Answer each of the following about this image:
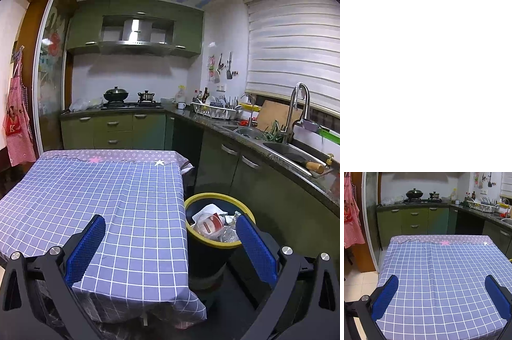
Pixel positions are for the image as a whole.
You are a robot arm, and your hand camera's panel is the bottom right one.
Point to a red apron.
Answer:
(350, 217)

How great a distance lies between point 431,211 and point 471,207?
0.688 m

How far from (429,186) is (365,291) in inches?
86.43

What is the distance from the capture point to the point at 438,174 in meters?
1.751

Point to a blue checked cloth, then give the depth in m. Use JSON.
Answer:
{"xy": [442, 271], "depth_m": 0.397}

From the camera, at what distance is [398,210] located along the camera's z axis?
151.6 cm

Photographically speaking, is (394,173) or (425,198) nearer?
(394,173)

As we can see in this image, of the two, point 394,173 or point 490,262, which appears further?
point 394,173

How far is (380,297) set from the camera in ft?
0.265

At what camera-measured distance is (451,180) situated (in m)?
1.903

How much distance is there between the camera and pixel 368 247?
113.1 cm

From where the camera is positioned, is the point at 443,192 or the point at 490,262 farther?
the point at 443,192

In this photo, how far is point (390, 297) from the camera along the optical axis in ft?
0.316

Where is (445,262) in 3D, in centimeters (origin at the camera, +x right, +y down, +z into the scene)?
(7.4, 2.9, 44.3)

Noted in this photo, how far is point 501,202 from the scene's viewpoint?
122.2 centimetres

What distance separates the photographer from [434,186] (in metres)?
1.892

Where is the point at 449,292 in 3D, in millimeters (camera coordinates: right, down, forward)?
(65, 118, 315)

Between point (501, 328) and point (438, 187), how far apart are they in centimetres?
242.7

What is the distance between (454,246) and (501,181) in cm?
159.3
